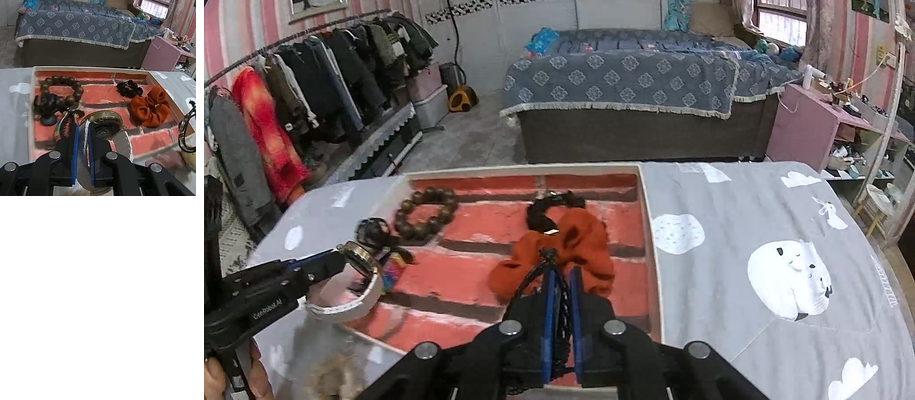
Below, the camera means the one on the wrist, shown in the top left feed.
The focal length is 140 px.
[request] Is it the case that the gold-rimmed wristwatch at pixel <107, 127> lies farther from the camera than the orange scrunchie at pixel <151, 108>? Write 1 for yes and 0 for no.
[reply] 0
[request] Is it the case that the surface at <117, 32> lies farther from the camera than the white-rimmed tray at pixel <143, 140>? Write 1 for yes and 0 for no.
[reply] 1
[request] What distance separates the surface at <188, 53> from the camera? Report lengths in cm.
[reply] The depth is 165.0 centimeters.
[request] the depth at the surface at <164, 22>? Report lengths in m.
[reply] I'd say 2.166 meters.
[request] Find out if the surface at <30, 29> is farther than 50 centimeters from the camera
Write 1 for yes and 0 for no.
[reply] 1
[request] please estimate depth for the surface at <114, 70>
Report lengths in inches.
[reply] About 15.1 inches from the camera.
